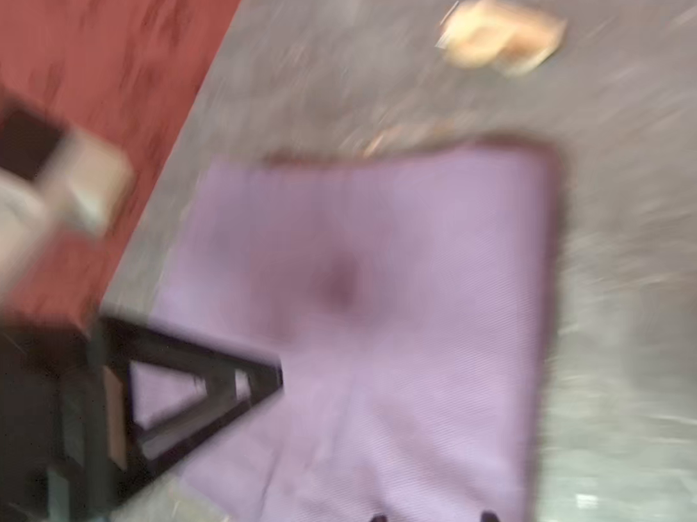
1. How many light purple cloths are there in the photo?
Just one
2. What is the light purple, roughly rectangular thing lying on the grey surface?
A piece of cloth
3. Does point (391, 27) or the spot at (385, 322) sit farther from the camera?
point (391, 27)
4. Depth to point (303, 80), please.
44 cm
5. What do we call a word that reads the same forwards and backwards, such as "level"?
It is called a palindrome.
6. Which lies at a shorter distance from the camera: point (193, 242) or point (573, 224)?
point (573, 224)
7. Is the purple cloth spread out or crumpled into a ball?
It is spread out mostly flat.
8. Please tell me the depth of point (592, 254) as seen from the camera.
22 cm
